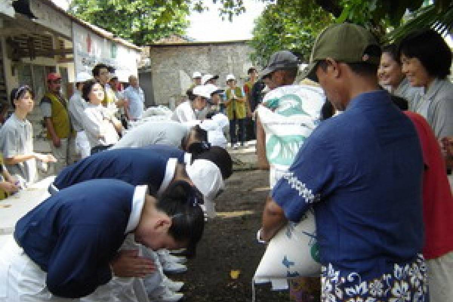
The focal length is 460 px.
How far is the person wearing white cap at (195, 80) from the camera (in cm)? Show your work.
Edge pixels: (196, 71), (191, 89)
Actual size: about 36.8 cm
Size in pixels = sqrt((196 - 191)^2 + (89 - 71)^2) = 19 px
Distance from the camera = focal length * actual size / size in pixels = 460 * 36.8 / 19 = 890.9 cm
